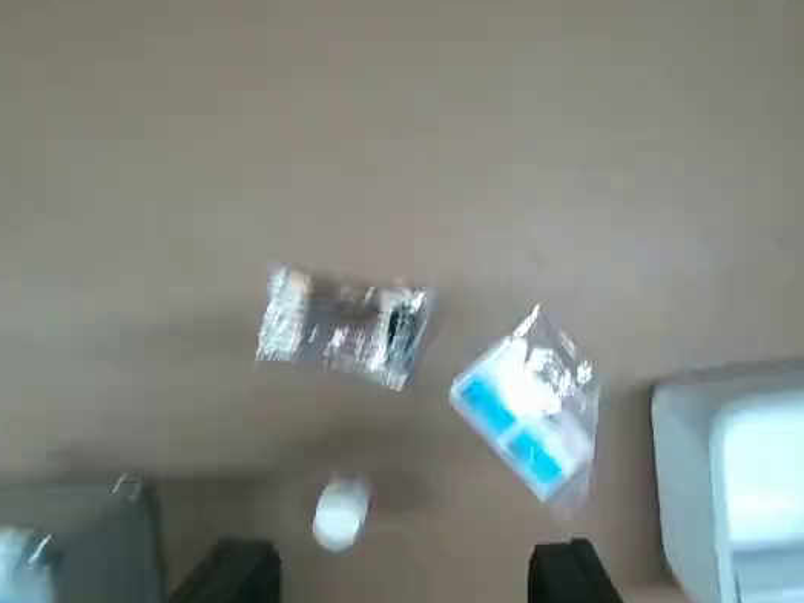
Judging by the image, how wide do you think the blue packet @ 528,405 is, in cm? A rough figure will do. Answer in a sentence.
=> From the image, the width of the blue packet @ 528,405 is estimated at 11 cm.
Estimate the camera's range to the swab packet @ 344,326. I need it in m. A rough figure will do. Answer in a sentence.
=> The swab packet @ 344,326 has a depth from the camera of 0.43 m.
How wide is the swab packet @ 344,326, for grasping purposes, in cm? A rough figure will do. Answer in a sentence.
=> The width across the swab packet @ 344,326 works out to 7 cm.
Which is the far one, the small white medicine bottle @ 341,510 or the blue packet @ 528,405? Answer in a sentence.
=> As for the small white medicine bottle @ 341,510 and the blue packet @ 528,405, the farther away is the blue packet.
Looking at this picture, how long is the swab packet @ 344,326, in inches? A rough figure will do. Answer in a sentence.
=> The maximum extent of the swab packet @ 344,326 is roughly 5 in.
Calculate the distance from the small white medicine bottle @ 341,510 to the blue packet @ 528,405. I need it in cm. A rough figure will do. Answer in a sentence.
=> The distance from the small white medicine bottle @ 341,510 to the blue packet @ 528,405 is 15 cm.
